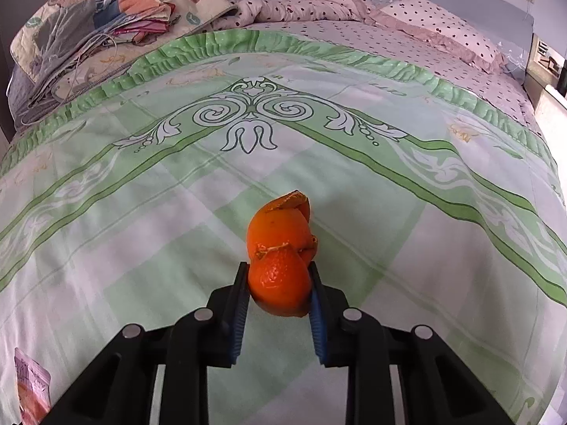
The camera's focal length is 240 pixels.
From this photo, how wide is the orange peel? Around 0.034 meters
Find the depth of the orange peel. Around 0.114 meters
